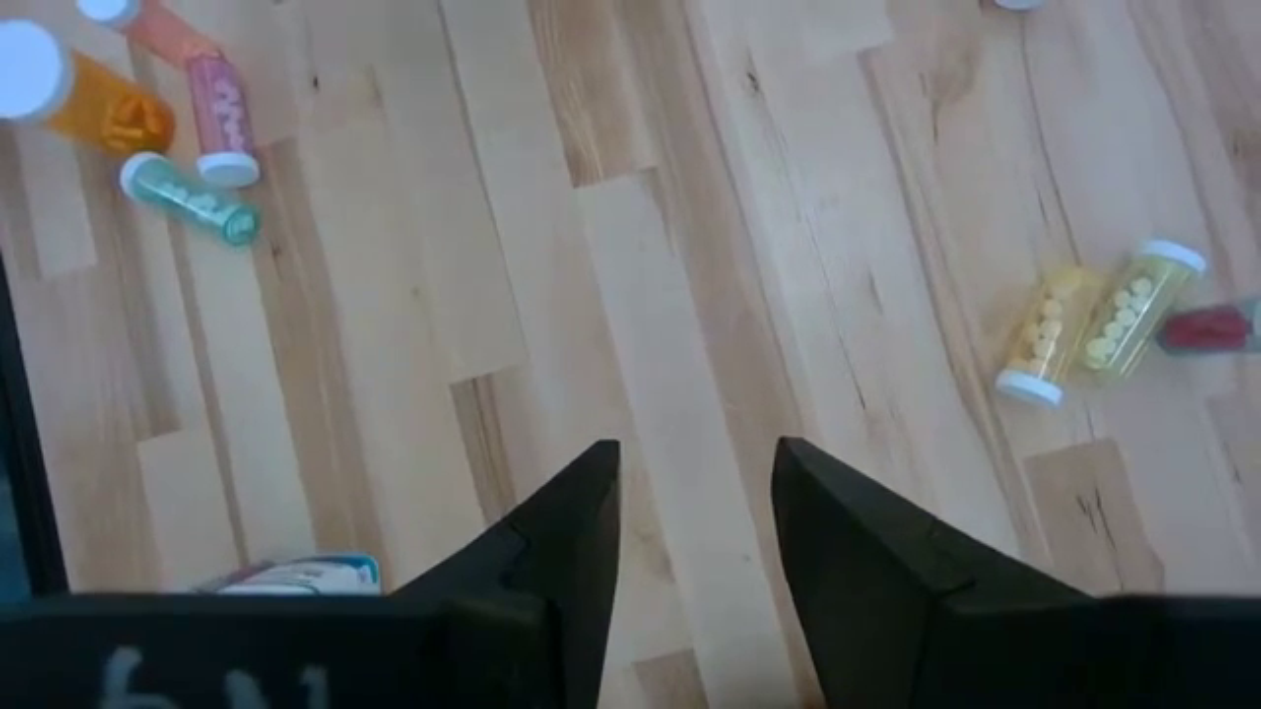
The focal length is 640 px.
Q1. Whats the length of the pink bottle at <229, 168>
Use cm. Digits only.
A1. 7.3

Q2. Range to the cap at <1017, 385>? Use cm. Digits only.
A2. 28.7

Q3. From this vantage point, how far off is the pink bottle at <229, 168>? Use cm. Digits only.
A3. 32.1

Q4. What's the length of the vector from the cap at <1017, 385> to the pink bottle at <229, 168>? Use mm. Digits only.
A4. 397

